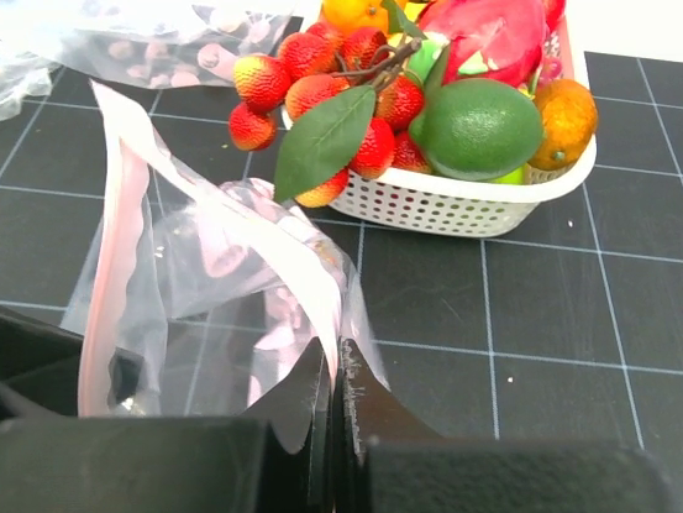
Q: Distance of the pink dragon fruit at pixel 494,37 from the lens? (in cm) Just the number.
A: 32.9
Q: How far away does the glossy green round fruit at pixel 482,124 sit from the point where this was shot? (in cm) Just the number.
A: 29.6
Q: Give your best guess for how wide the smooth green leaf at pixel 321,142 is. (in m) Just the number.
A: 0.040
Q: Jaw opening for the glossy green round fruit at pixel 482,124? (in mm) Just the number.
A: 74
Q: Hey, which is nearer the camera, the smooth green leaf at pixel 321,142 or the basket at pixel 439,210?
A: smooth green leaf
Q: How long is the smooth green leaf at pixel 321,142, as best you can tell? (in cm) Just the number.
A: 7.8
